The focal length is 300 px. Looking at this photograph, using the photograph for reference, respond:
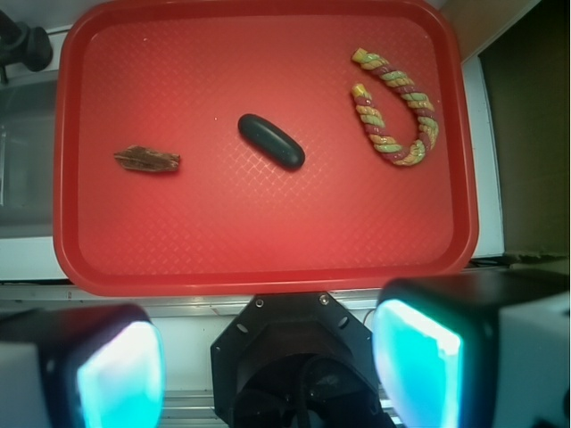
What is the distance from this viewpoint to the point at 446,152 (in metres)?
0.295

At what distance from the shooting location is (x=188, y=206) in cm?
28.6

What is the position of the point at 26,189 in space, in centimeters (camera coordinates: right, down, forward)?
(-25.6, -3.0, 28.9)

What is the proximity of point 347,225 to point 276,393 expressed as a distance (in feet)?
0.537

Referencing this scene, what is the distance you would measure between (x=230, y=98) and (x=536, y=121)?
295 mm

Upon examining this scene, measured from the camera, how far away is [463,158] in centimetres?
28.4

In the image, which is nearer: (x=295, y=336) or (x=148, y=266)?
(x=295, y=336)

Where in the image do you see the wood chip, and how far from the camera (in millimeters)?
(147,159), 276 millimeters

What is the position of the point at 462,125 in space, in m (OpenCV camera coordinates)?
(0.193, -0.094, 0.285)

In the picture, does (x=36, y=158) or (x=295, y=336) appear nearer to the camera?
(x=295, y=336)

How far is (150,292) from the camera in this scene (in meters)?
0.272

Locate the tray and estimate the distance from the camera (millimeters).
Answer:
[268, 231], 287 millimeters

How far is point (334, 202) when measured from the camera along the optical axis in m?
0.290

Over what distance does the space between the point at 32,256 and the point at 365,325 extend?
1.126 feet

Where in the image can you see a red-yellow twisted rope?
[421,112]

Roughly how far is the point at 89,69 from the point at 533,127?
44.7cm

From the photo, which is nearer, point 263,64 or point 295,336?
point 295,336

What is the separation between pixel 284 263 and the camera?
11.25 inches

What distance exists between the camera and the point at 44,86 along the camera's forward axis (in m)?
0.294

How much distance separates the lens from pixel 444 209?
29.2cm
